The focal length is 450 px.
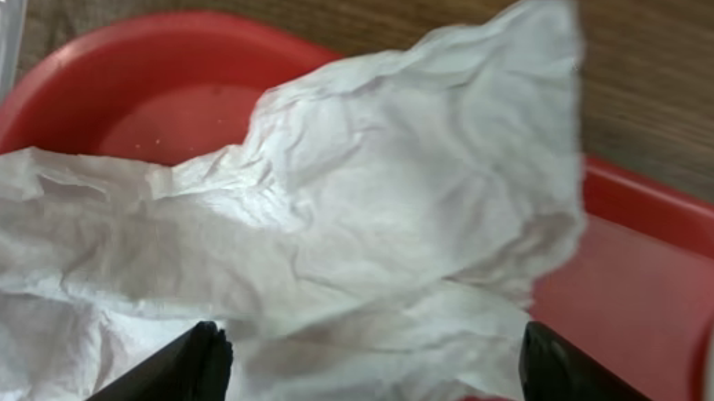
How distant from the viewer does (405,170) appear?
0.114 meters

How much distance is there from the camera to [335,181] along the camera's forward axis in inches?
4.58

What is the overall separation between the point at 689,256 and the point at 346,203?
0.388ft

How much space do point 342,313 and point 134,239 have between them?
0.055 metres

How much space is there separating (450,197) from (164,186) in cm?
7.3

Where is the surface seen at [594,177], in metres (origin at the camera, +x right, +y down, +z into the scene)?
(0.067, -0.007, 0.123)

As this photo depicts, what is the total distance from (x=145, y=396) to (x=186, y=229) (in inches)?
2.17

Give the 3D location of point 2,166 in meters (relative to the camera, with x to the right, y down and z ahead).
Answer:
(-0.076, -0.007, 0.098)

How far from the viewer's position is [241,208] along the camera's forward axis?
0.388ft

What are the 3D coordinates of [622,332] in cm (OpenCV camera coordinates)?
(8.9, 4.4, 14.7)

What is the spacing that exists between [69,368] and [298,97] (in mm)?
89

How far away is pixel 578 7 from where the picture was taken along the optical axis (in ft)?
0.425

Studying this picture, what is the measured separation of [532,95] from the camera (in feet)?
0.404

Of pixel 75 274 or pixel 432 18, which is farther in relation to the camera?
pixel 432 18

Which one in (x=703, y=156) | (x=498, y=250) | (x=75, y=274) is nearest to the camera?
(x=75, y=274)

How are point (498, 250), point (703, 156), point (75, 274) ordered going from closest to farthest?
point (75, 274), point (498, 250), point (703, 156)

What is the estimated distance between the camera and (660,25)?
134mm

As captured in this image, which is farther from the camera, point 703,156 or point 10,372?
point 703,156

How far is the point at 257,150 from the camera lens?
0.114 meters

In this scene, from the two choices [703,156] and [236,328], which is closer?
[236,328]

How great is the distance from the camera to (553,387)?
7.7 cm

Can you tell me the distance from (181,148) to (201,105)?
0.041ft

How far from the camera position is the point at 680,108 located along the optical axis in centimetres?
13.9
